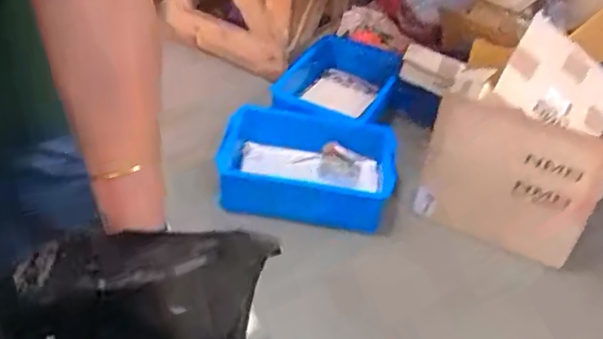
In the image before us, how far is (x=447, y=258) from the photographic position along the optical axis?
130.4cm

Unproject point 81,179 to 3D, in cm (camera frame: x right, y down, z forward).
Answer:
(-23.4, 1.1, 65.2)

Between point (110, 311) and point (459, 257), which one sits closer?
point (110, 311)

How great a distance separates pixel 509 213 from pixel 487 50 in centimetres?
32.2

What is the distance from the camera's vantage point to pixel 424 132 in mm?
1592

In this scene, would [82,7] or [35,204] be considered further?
[35,204]

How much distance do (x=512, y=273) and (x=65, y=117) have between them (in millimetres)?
961

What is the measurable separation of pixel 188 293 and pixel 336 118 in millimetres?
985

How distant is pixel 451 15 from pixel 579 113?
0.484 meters

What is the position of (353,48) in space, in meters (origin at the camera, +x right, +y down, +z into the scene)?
(0.141, -0.329, 1.674)

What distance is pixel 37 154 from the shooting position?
63.4cm

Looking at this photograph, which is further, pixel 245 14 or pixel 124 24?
pixel 245 14

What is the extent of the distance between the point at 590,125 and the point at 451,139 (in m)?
0.251

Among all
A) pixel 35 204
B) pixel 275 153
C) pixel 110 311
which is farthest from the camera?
pixel 275 153

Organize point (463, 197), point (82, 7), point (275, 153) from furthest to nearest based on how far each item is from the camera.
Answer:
point (275, 153) > point (463, 197) > point (82, 7)

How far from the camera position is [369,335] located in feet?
4.571

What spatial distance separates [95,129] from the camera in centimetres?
45.3

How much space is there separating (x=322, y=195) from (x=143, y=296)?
0.766m

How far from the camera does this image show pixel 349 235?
1238 mm

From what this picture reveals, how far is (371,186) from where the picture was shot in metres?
1.382

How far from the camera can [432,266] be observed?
1332 millimetres

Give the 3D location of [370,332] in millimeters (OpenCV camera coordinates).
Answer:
(156, 369, 1397)

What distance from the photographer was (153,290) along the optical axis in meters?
0.493
